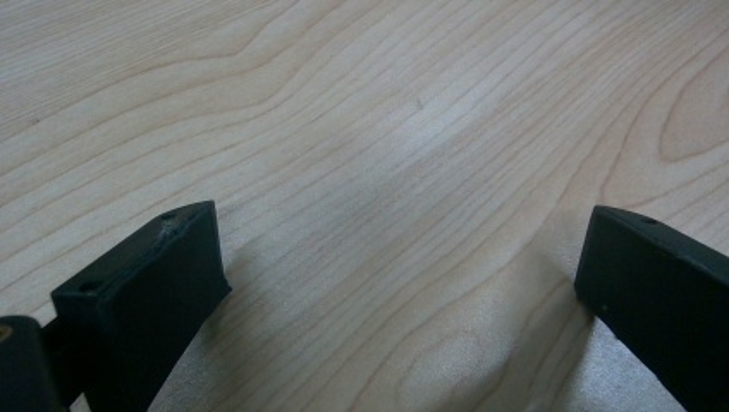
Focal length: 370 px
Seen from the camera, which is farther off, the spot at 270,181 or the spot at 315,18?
The spot at 315,18

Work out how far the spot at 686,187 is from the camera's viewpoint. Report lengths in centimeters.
10.9 centimetres

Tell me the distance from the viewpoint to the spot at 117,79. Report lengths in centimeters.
12.6 centimetres

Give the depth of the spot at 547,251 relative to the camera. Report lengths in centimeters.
10.1 centimetres

